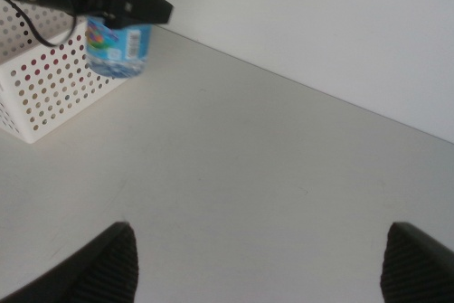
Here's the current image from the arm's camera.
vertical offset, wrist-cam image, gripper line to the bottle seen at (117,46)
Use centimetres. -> 1.6 up
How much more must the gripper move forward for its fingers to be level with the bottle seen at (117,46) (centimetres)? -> 31.3
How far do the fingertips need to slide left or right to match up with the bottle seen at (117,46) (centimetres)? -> 13.0 left
